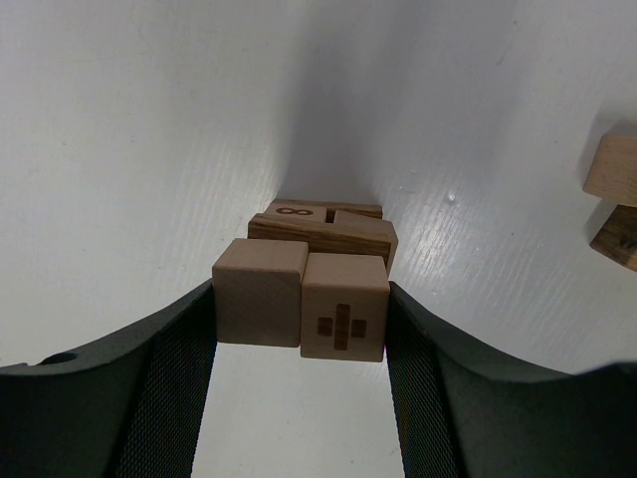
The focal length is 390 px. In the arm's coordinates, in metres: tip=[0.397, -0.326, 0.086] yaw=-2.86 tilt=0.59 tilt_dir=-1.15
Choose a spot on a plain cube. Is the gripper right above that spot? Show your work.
Plain cube: pixel (259, 291)
Going straight down, the gripper lands at: (301, 287)
Error right in the image ≈ -0.012 m
Error up in the image ≈ 0.006 m
Image right, in the arm's axes = (cos(yaw), sin(yaw)) = (cos(-2.86), sin(-2.86)) = (-0.961, -0.278)
Image up, in the arm's axes = (-sin(yaw), cos(yaw)) = (0.278, -0.961)
Move = error right × image right + error up × image up = -0.012 × (-0.961, -0.278) + 0.006 × (0.278, -0.961) = (0.013, -0.002) m
New position = tip + move = (0.397, -0.326) + (0.013, -0.002) = (0.410, -0.328) m
Length of the move = √(0.013² + (-0.002)²) = 0.013 m
Lined up (within 0.02 m)? 0.013 < 0.02, so yes
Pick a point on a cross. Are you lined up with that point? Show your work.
Cross: pixel (344, 309)
Going straight down, the gripper lands at: (301, 287)
Error right in the image ≈ 0.017 m
Error up in the image ≈ 0.000 m
Image right, in the arm's axes = (cos(yaw), sin(yaw)) = (cos(-2.86), sin(-2.86)) = (-0.961, -0.278)
Image up, in the arm's axes = (-sin(yaw), cos(yaw)) = (0.278, -0.961)
Move = error right × image right + error up × image up = 0.017 × (-0.961, -0.278) + 0.000 × (0.278, -0.961) = (-0.016, -0.005) m
New position = tip + move = (0.397, -0.326) + (-0.016, -0.005) = (0.381, -0.331) m
Length of the move = √((-0.016)² + (-0.005)²) = 0.017 m
Lined up (within 0.02 m)? 0.017 < 0.02, so yes
